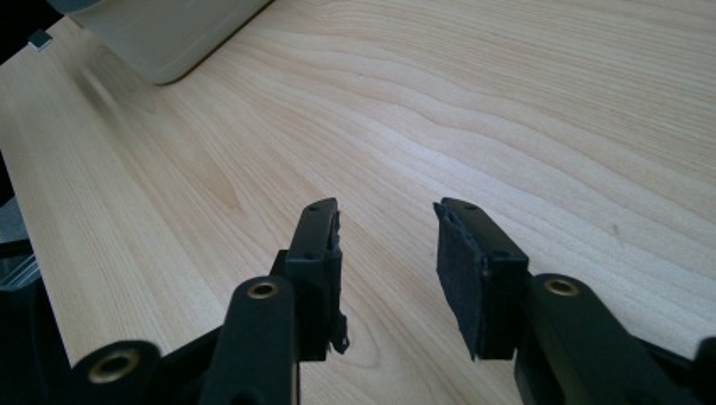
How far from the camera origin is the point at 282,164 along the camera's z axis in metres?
0.22

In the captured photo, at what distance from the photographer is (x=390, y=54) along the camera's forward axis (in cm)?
23.7

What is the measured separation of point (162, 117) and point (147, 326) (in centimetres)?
16.5

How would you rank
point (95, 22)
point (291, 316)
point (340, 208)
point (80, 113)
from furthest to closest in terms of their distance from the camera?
point (80, 113) → point (95, 22) → point (340, 208) → point (291, 316)

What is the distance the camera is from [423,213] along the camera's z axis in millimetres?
175

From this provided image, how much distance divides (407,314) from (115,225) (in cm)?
20.1

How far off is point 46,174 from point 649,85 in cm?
41.0

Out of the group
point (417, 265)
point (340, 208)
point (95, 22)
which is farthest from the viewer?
point (95, 22)

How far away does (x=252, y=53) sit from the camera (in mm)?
288

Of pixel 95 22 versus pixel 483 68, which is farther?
pixel 95 22

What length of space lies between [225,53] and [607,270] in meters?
0.30

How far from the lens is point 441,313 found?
150mm

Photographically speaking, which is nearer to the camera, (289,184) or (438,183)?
(438,183)

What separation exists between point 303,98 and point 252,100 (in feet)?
0.14

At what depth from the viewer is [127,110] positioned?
304 mm

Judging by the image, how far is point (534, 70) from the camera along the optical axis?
19.6cm

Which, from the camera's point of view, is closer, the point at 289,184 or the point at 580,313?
the point at 580,313

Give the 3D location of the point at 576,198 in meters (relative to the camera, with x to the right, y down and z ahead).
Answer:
(0.094, -0.002, 0.157)

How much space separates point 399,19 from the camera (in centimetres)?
25.3

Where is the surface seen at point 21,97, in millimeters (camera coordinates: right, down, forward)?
(-351, -110, 381)

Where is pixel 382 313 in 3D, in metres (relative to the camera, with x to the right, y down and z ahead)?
(0.011, 0.048, 0.158)

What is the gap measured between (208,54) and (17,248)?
1377 millimetres

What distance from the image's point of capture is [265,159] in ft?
0.74
